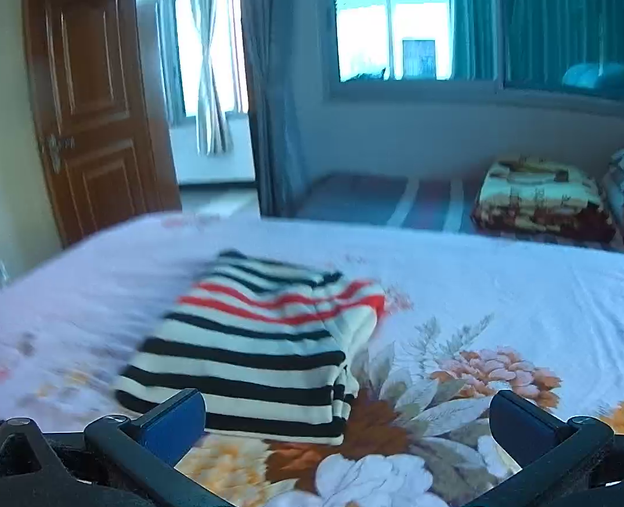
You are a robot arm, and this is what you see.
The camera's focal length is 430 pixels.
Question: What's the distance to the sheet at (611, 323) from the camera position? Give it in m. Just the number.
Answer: 0.41

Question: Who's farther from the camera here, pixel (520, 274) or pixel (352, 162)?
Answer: pixel (352, 162)

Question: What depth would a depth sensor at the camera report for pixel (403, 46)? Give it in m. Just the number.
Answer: 2.02

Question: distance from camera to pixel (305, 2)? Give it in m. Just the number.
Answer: 1.91

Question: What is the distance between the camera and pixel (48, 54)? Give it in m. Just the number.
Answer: 1.73

